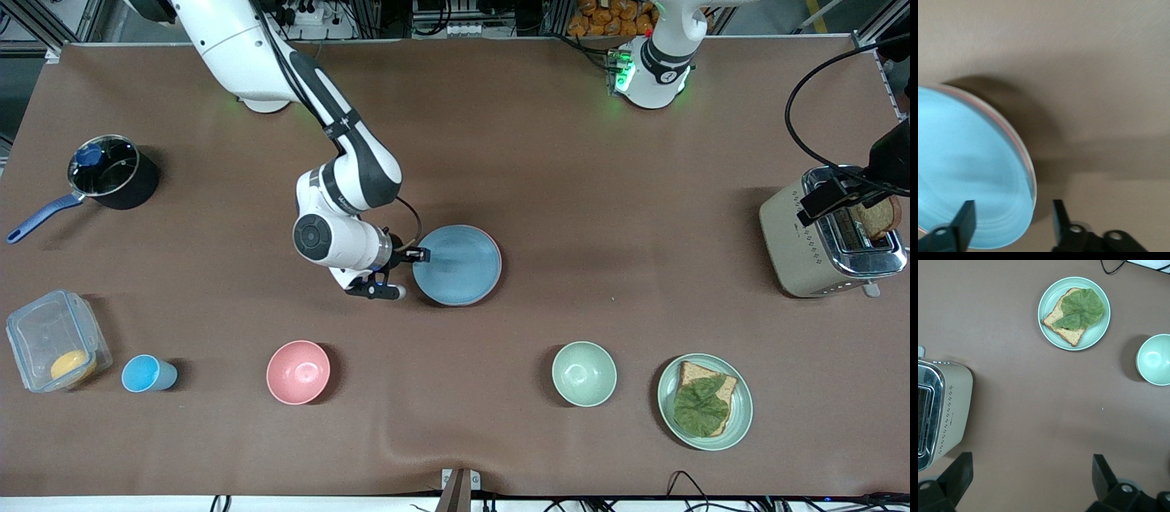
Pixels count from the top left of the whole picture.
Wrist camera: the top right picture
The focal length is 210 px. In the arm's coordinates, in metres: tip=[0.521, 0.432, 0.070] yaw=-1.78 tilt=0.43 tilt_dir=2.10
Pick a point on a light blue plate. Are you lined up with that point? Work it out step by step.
Light blue plate: pixel (946, 163)
Spot straight below the gripper: (1037, 164)
Offset right in the picture ≈ -0.094 m
Offset up in the picture ≈ 0.000 m
Picture right, in the arm's axes = (cos(yaw), sin(yaw)) = (cos(-1.78), sin(-1.78)) = (-0.208, -0.978)
Picture up, in the arm's axes = (-sin(yaw), cos(yaw)) = (0.978, -0.208)
Move = offset right × picture right + offset up × picture up = -0.094 × (-0.208, -0.978) + 0.000 × (0.978, -0.208) = (0.020, 0.092) m
Goal = tip + move = (0.521, 0.432) + (0.020, 0.092) = (0.541, 0.524) m
Distance to move = √(0.020² + 0.092²) = 0.094 m
Lined up (within 0.02 m)? 0.094 ≥ 0.02, so no
